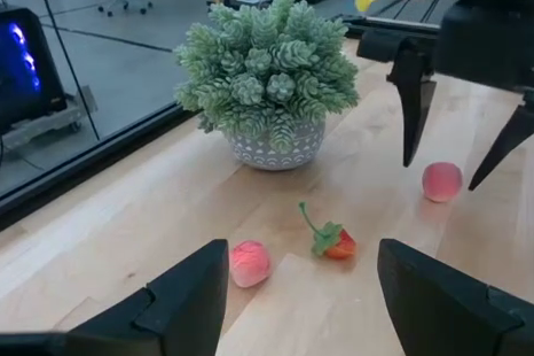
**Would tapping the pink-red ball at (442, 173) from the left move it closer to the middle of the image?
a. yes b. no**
b

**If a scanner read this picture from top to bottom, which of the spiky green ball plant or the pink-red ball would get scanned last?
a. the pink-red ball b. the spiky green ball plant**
a

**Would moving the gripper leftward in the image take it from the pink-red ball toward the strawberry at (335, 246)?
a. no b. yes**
b

